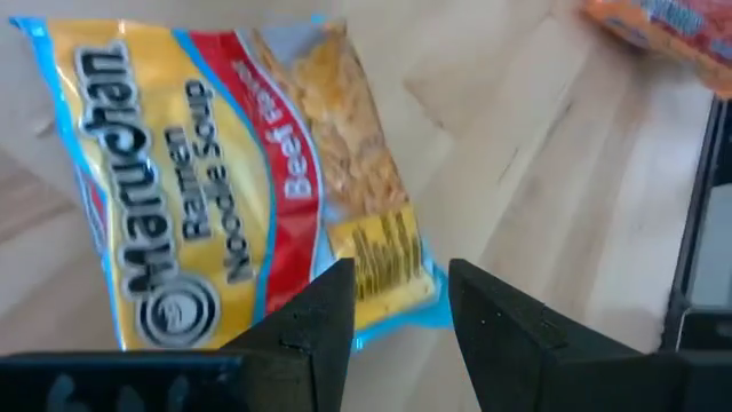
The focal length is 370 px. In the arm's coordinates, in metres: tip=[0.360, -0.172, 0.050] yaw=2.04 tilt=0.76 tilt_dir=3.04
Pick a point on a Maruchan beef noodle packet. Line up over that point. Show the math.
Maruchan beef noodle packet: pixel (229, 196)
Spot straight below the gripper: (371, 279)
Error right in the image: about -0.048 m
Error up in the image: about 0.023 m
Image right, in the arm's axes = (cos(yaw), sin(yaw)) = (cos(2.04), sin(2.04)) = (-0.452, 0.892)
Image up, in the arm's axes = (-sin(yaw), cos(yaw)) = (-0.892, -0.452)
Move = error right * image right + error up * image up = -0.048 * (-0.452, 0.892) + 0.023 * (-0.892, -0.452) = (0.001, -0.053) m
Goal = tip + move = (0.360, -0.172) + (0.001, -0.053) = (0.361, -0.225) m
Length of the move = sqrt(0.001^2 + (-0.053)^2) = 0.053 m
Already lined up (within 0.02 m)? 0.053 >= 0.02, so no
